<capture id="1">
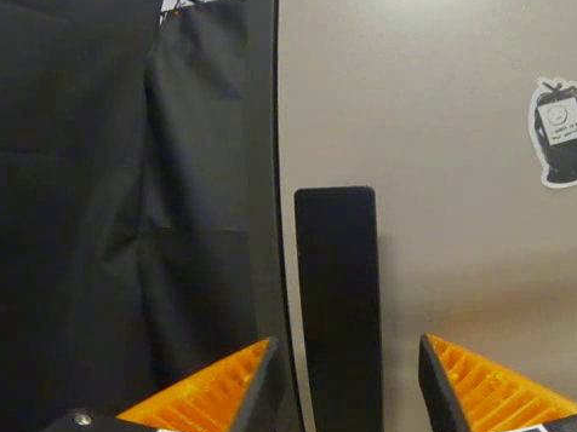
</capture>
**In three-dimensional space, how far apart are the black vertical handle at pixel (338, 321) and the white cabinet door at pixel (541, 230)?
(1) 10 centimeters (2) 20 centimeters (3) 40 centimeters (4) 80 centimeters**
1

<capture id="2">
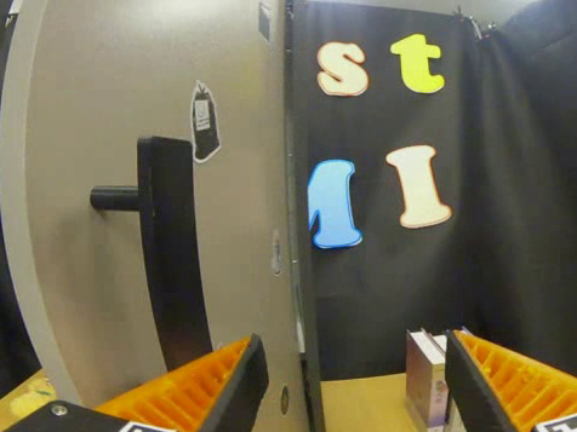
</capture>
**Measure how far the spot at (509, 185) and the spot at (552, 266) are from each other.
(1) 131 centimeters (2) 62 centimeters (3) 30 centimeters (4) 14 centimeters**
3

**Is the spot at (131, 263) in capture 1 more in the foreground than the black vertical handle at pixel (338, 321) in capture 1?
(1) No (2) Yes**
1

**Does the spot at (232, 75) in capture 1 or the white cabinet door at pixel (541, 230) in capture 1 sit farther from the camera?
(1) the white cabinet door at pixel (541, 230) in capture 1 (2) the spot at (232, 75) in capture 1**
2

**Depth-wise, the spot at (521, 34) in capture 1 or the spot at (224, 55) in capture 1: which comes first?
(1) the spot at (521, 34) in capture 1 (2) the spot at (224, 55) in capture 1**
1

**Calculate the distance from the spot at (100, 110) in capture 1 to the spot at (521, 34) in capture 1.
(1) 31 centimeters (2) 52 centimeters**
2

